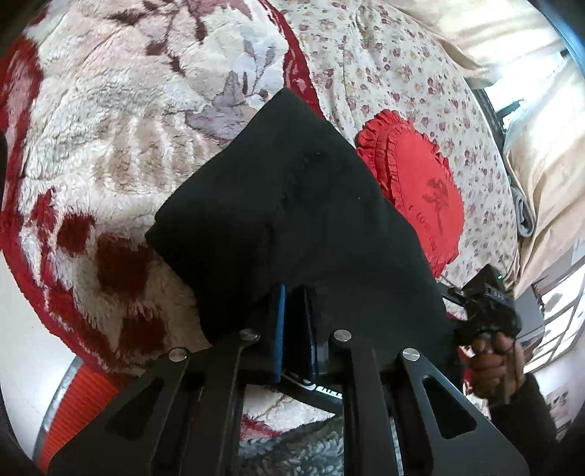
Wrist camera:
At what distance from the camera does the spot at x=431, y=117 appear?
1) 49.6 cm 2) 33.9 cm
1
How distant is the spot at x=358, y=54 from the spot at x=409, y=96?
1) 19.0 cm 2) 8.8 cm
1
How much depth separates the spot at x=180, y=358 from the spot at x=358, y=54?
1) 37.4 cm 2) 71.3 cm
1
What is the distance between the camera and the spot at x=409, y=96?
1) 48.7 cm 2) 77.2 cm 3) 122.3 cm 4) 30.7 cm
1
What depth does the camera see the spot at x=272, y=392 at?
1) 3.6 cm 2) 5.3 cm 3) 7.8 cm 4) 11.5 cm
4
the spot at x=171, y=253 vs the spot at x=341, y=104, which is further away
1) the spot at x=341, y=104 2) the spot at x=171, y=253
1
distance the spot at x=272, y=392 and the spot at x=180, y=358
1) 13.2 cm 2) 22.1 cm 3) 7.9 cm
3
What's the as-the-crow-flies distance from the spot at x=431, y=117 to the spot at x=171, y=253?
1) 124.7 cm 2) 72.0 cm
2
